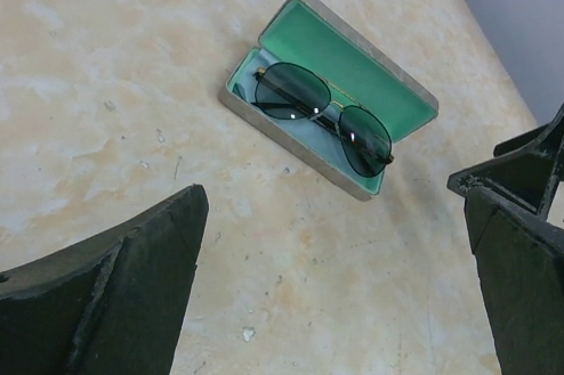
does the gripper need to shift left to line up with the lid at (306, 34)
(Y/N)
Y
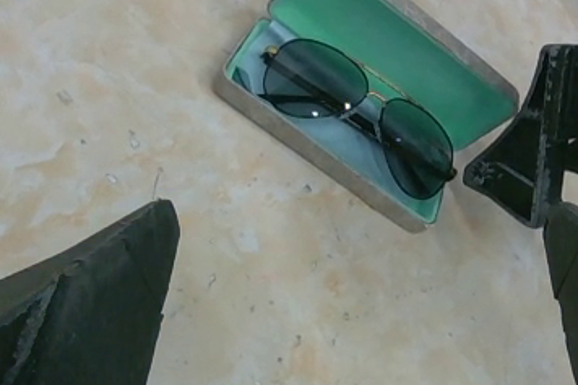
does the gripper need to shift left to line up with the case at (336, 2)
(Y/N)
Y
